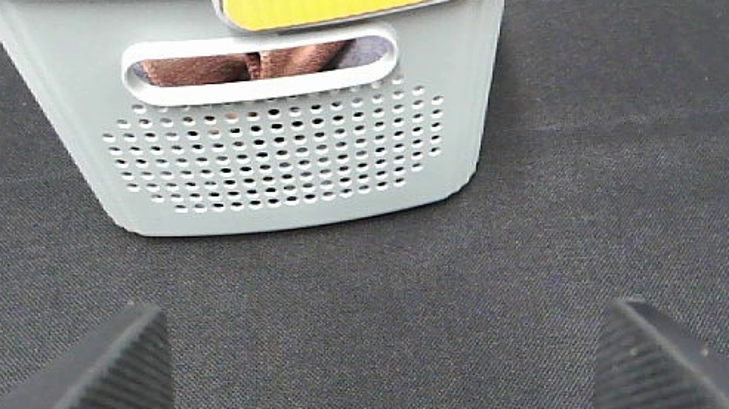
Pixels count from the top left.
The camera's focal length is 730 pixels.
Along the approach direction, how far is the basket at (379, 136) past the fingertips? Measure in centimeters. 26.3
